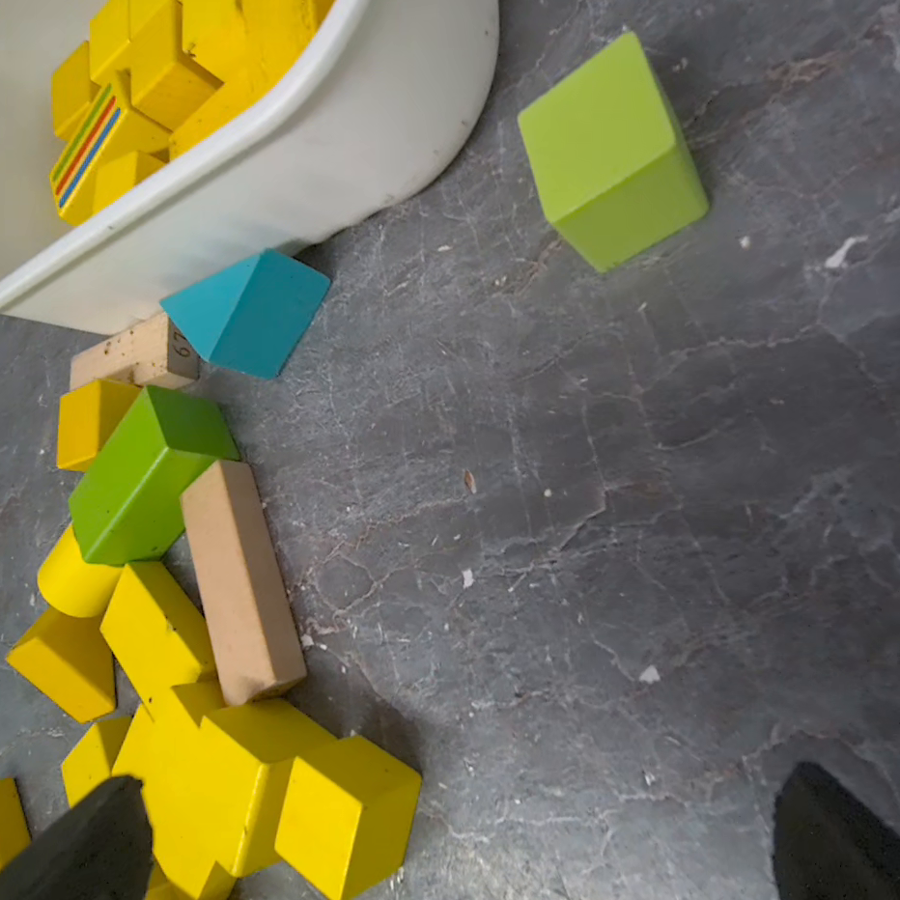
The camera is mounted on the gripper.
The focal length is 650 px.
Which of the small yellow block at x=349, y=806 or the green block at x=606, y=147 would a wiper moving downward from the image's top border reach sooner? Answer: the green block
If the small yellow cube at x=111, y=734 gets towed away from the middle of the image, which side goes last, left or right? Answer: right
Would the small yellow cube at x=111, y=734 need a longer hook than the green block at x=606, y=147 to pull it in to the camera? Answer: yes
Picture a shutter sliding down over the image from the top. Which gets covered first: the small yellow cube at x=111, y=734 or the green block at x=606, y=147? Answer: the green block
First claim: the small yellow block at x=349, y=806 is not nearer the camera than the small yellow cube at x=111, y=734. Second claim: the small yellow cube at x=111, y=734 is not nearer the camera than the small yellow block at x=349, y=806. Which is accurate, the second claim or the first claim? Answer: the second claim
